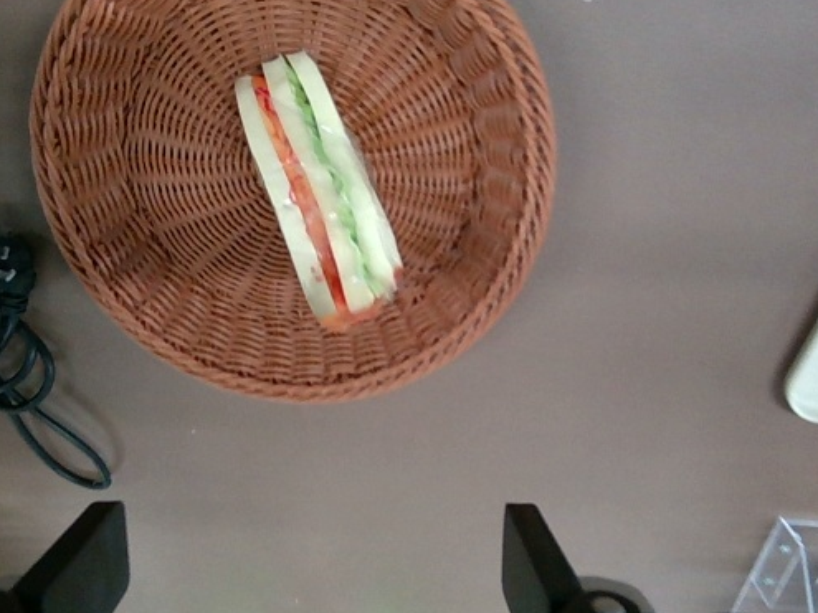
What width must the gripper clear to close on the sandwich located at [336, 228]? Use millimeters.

Width-wise, the sandwich located at [336, 228] comes in at 50 millimeters.

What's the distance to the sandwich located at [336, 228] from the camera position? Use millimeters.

The sandwich located at [336, 228] has a depth from the camera of 318 millimeters.

